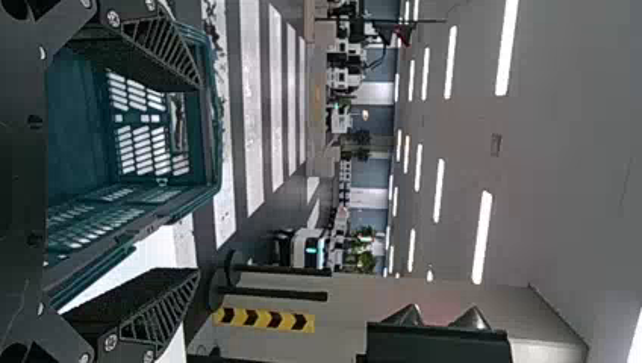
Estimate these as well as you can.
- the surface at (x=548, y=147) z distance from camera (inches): 108.8
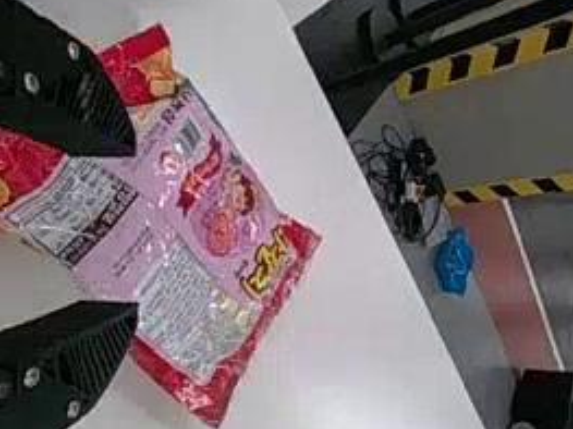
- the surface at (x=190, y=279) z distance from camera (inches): 11.8
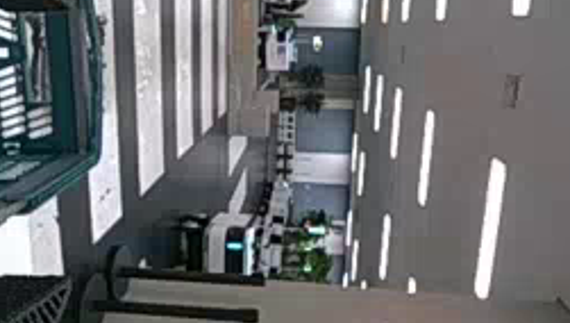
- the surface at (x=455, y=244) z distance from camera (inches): 204.8
